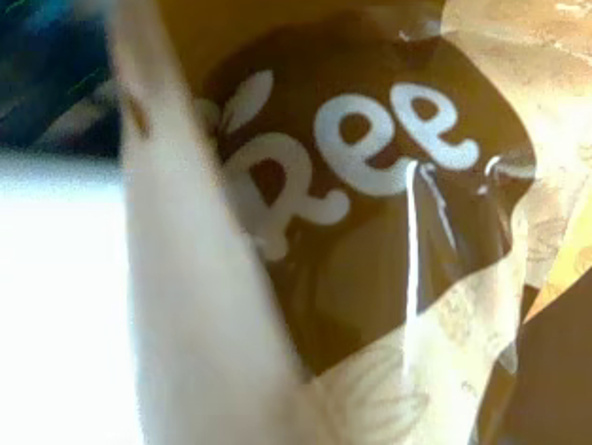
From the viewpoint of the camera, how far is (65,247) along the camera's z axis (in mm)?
422

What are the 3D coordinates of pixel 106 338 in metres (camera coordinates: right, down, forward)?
(-0.133, 0.082, 0.469)

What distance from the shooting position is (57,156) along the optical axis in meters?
0.439

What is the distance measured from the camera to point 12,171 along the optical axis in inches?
16.13

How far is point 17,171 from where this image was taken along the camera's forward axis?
41.2cm

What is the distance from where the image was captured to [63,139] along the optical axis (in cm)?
43.9

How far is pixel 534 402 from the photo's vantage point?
1.017 meters

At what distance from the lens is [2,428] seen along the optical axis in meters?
0.443

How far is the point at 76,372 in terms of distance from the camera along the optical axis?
46.3 centimetres

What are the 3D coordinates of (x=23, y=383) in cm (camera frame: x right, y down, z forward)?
(-17.7, 10.5, 43.9)

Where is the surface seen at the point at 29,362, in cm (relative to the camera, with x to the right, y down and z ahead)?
(-17.3, 9.1, 43.7)

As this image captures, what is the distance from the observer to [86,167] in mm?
446
